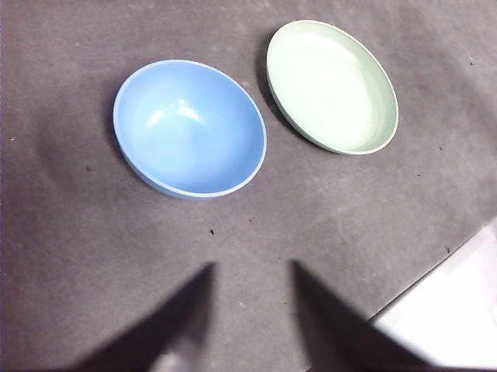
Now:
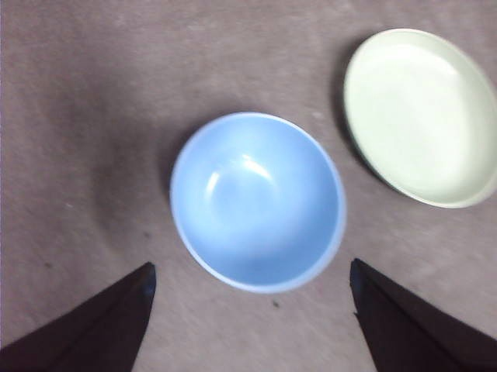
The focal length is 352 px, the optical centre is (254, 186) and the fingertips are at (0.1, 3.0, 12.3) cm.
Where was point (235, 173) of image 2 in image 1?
[172, 116]
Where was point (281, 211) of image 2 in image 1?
[214, 149]
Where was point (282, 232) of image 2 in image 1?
[213, 163]
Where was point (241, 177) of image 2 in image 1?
[178, 120]
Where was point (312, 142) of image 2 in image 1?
[239, 88]
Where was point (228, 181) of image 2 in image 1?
[166, 122]
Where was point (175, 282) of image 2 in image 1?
[117, 211]
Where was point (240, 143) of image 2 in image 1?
[176, 87]
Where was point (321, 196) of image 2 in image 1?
[247, 135]
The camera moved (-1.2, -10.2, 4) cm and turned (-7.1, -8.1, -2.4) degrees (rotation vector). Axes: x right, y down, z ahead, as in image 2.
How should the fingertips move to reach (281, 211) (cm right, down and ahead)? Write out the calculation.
In image 1: (214, 149)
Lens distortion: small
Corrected for the turn = (214, 149) rotated by (7.1, 8.1, 2.4) degrees = (266, 104)
Disparity in y = 104 − 211 = -107 px
Pixels from centre = 104 − 186 = -82 px
Depth = (focal length × move down − pixels from centre × move ahead) ÷ disparity = (352 × (-10.2) − (-82) × 4) ÷ (-107) = (-3590.4 − (-328)) ÷ (-107) = -3262.4 ÷ (-107) = 30.5 cm
Right of the camera = (x − centre x) × depth ÷ focal length = (281 − 254) × 30.5 ÷ 352 = 2.3 cm
Down from the camera = (y − centre y) × depth ÷ focal length = (211 − 186) × 30.5 ÷ 352 = 2.2 cm
Offset = (right, down, depth) − fingertips = (2.3, 2.2, 30.5) − (0.1, 3.0, 12.3) = (2.2, -0.8, 18.2) cm
Would closing now pinch that exact spot? no
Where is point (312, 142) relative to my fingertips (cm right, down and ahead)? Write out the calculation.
In image 1: (239, 88)
Lens distortion: small
Corrected for the turn = (239, 88) rotated by (7.1, 8.1, 2.4) degrees = (295, 39)
Disparity in y = 39 − 142 = -103 px
Pixels from centre = 39 − 186 = -147 px
Depth = (focal length × move down − pixels from centre × move ahead) ÷ disparity = (352 × (-10.2) − (-147) × 4) ÷ (-103) = (-3590.4 − (-588)) ÷ (-103) = -3002.4 ÷ (-103) = 29.1 cm
Right of the camera = (x − centre x) × depth ÷ focal length = (312 − 254) × 29.1 ÷ 352 = 4.8 cm
Down from the camera = (y − centre y) × depth ÷ focal length = (142 − 186) × 29.1 ÷ 352 = -3.6 cm
Offset = (right, down, depth) − fingertips = (4.8, -3.6, 29.1) − (0.1, 3.0, 12.3) = (4.7, -6.6, 16.8) cm
Would closing now pinch that exact spot? no
